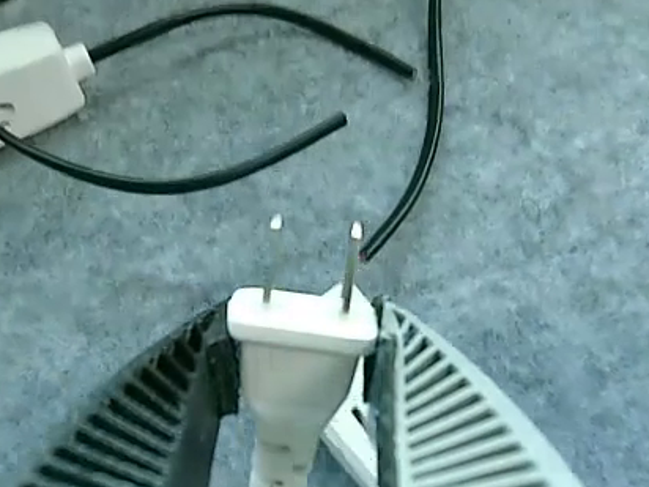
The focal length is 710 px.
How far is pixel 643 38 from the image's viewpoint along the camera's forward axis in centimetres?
25.9

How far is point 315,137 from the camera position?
19.7 cm

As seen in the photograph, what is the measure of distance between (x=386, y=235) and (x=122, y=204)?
0.086 m

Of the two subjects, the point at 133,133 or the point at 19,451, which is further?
the point at 133,133

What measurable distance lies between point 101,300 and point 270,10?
12.2cm

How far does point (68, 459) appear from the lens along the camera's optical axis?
8.9 cm

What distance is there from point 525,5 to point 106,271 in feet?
0.590

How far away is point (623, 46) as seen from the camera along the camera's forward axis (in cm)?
25.7

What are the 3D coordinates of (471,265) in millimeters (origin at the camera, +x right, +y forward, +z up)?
(44, 215, -7)

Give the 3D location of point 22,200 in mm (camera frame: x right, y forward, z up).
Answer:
(-98, 228, 14)

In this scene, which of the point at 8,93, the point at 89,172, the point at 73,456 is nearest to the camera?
the point at 73,456

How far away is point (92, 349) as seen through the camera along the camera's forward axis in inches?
7.97

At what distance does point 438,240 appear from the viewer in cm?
21.9

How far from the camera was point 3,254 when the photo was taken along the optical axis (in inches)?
8.59

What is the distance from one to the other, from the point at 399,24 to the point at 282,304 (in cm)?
17.8

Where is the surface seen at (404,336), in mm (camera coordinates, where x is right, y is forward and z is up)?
(13, 116, -15)

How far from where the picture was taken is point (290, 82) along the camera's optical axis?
9.89 inches

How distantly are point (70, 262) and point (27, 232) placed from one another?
1.9 cm

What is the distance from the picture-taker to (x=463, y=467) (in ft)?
0.289

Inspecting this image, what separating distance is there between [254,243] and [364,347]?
109mm

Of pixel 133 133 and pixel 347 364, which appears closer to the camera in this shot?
pixel 347 364

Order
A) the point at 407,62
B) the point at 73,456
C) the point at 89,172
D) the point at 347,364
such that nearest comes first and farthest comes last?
the point at 73,456
the point at 347,364
the point at 89,172
the point at 407,62

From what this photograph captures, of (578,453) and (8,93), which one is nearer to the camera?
(578,453)
